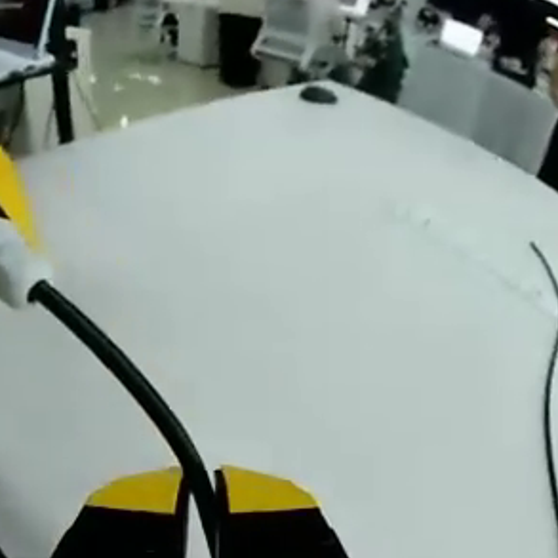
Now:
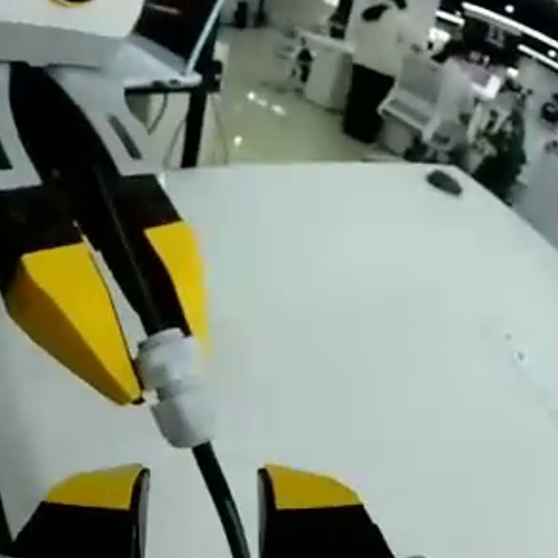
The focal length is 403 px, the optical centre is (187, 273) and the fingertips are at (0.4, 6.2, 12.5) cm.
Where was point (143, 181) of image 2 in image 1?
out of view
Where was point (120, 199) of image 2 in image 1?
out of view
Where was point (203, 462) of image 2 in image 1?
[55, 309]
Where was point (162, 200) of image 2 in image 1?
out of view
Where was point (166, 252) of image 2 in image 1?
out of view
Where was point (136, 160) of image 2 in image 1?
out of view
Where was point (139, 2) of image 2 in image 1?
out of view
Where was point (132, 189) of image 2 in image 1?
out of view
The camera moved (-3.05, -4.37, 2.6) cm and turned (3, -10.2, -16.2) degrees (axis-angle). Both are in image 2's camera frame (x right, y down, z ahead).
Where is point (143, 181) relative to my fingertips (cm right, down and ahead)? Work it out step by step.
Same point in image 1: out of view, so can't triangulate
Estimated depth ~ 14.1 cm
Right of the camera = (x - centre x) * depth / focal length = (143 - 187) * 14.1 / 403 = -1.5 cm
Down from the camera = (y - centre y) * depth / focal length = (181 - 273) * 14.1 / 403 = -3.2 cm
From the fingertips = (right, down, depth) - fingertips = (-1.5, -3.2, 14.1) - (0.4, 6.2, 12.5) = (-1.9, -9.4, 1.6) cm
Would the fingertips close on that exact spot? no
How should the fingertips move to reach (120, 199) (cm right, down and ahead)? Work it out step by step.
Same point in image 1: out of view, so can't triangulate
Estimated depth ~ 13.4 cm
Right of the camera = (x - centre x) * depth / focal length = (120 - 187) * 13.4 / 403 = -2.2 cm
Down from the camera = (y - centre y) * depth / focal length = (199 - 273) * 13.4 / 403 = -2.5 cm
From the fingertips = (right, down, depth) - fingertips = (-2.2, -2.5, 13.4) - (0.4, 6.2, 12.5) = (-2.6, -8.7, 0.9) cm
Would the fingertips close on that exact spot? no
